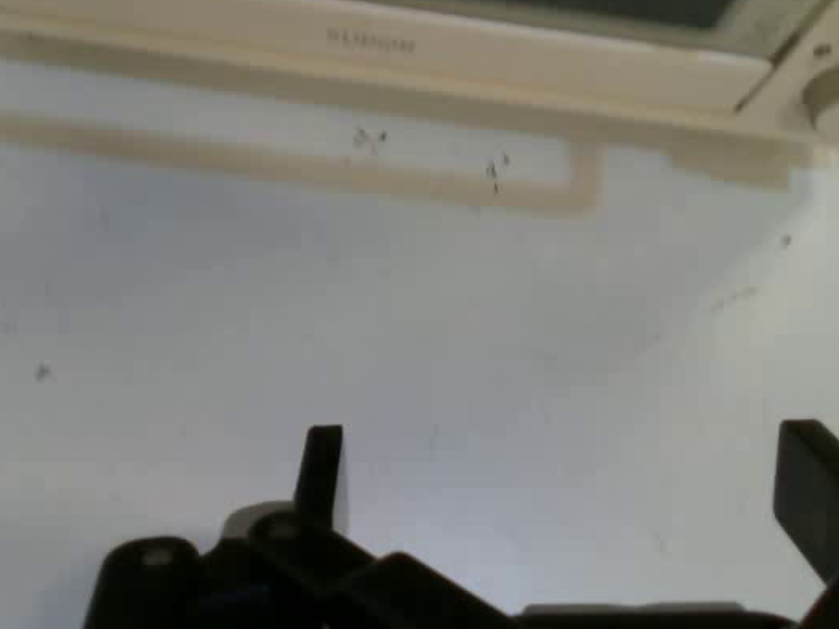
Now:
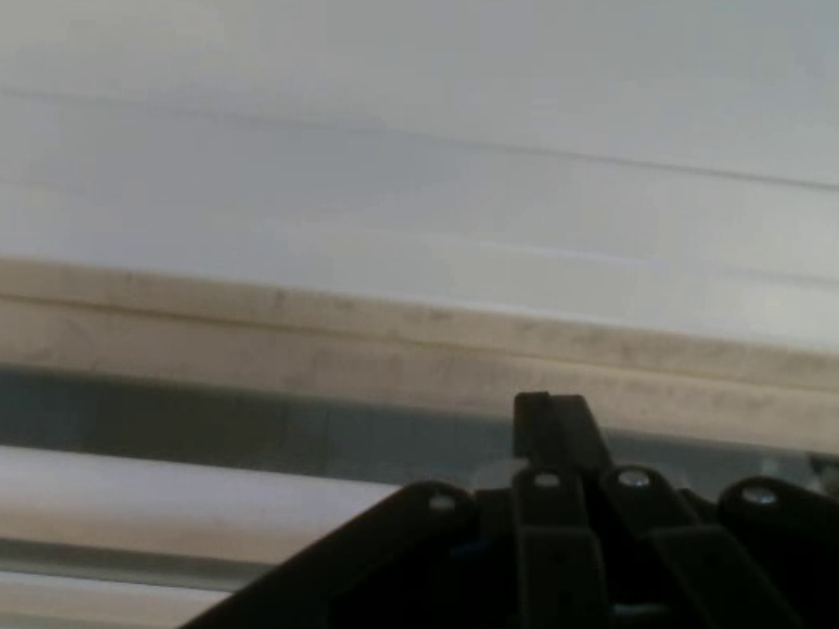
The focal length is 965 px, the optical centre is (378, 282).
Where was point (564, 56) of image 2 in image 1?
out of view
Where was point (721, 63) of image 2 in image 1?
out of view
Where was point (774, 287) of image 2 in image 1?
out of view
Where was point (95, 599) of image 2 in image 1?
[178, 3]
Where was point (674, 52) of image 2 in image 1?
out of view
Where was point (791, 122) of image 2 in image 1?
out of view
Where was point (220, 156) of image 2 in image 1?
out of view
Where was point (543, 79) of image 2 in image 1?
out of view
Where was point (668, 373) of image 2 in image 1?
out of view
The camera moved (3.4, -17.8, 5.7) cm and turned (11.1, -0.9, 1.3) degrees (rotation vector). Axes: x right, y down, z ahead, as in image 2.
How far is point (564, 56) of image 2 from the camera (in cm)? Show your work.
In image 1: out of view, so can't triangulate
Depth by eye ≈ 28.6 cm
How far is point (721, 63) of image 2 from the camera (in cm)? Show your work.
In image 1: out of view, so can't triangulate
Depth by eye ≈ 29.2 cm
